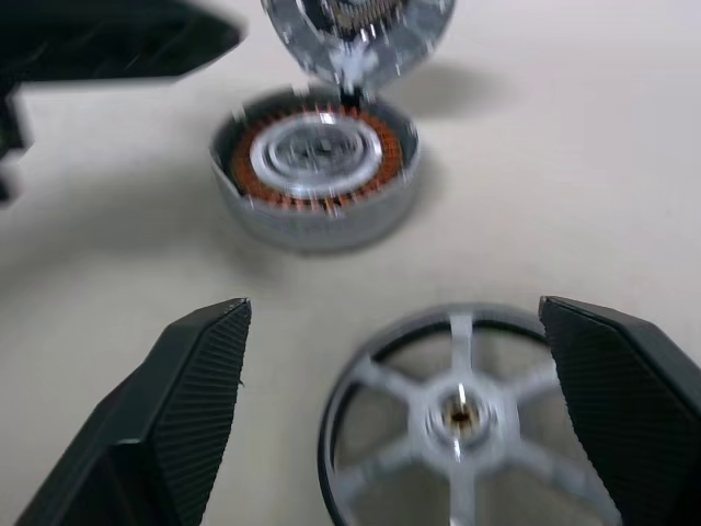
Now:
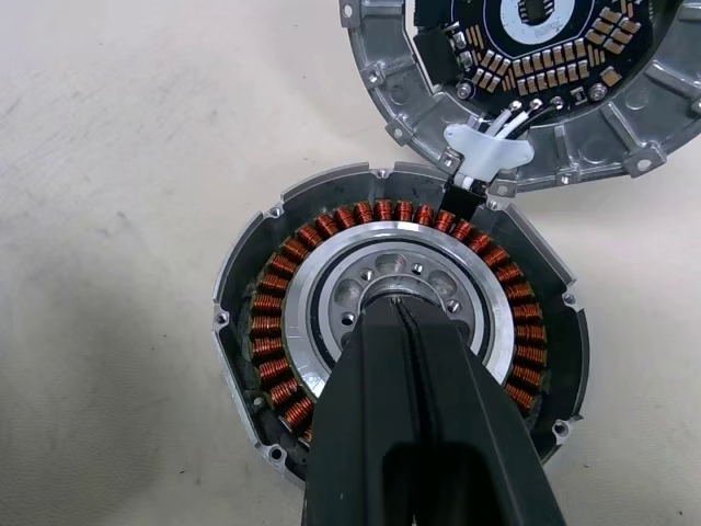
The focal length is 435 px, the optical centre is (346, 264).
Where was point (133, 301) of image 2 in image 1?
[161, 189]
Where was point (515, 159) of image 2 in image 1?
[369, 65]
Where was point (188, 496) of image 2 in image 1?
[207, 266]
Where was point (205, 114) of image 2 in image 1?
[193, 97]
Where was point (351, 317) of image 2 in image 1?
[288, 154]
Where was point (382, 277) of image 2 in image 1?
[305, 138]
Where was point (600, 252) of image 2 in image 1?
[454, 130]
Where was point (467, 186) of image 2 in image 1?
[351, 90]
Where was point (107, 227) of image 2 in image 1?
[140, 158]
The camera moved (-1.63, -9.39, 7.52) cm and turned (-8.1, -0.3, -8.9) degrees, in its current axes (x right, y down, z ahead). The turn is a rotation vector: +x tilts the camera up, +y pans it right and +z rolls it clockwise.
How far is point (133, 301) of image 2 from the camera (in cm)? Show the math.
Match in image 1: (161, 189)
Lens distortion: small
Without the rotation = (161, 189) rotated by (8.1, 0.3, 8.9) degrees = (176, 95)
Parallax in y = 95 - 301 = -206 px
Pixels from centre = 95 - 264 = -169 px
Depth = (focal length * move down - pixels from centre * move ahead) / parallax = (435 * (-9.39) - (-169) * 7.52) / (-206) = (-4084.65 - (-1270.88)) / (-206) = -2813.77 / (-206) = 13.7 cm
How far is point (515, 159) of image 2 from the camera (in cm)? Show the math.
Match in image 1: (369, 65)
Lens distortion: small
Without the rotation = (369, 65) rotated by (8.1, 0.3, 8.9) degrees = (411, -8)
Parallax in y = -8 - 159 = -167 px
Pixels from centre = -8 - 264 = -272 px
Depth = (focal length * move down - pixels from centre * move ahead) / parallax = (435 * (-9.39) - (-272) * 7.52) / (-167) = (-4084.65 - (-2045.44)) / (-167) = -2039.21 / (-167) = 12.2 cm
